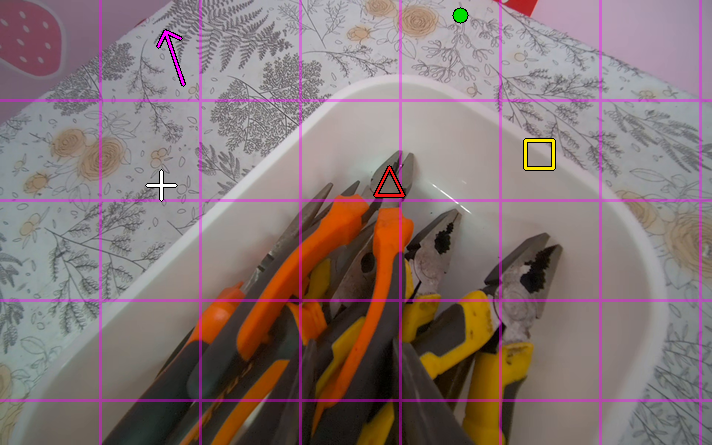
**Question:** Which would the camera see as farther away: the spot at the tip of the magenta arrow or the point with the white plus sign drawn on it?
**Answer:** spot at the tip of the magenta arrow

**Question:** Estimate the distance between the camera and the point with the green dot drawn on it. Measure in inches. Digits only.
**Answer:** 9.2

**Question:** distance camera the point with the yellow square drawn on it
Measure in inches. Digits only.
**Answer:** 4.7

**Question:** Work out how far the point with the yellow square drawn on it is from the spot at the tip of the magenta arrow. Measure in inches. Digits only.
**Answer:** 13.7

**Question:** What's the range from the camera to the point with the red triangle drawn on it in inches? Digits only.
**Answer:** 5.9

